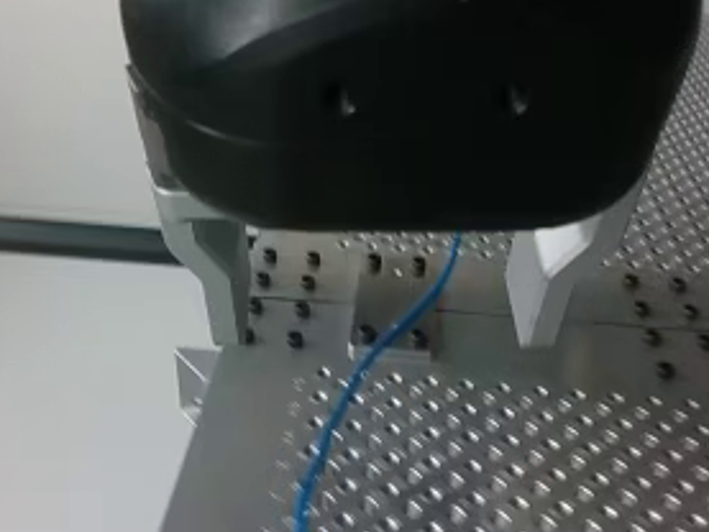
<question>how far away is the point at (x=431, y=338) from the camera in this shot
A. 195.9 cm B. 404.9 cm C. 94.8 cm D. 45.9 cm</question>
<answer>D. 45.9 cm</answer>
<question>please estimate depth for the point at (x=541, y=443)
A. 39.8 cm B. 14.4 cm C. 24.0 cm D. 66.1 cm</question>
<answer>A. 39.8 cm</answer>
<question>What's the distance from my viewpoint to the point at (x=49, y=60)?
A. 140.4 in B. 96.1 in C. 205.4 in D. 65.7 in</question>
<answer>D. 65.7 in</answer>
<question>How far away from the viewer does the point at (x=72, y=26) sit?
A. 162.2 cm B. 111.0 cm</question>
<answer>A. 162.2 cm</answer>
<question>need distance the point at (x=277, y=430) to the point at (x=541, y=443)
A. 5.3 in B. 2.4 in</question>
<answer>A. 5.3 in</answer>
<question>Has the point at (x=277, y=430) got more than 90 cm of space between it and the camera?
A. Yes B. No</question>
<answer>B. No</answer>
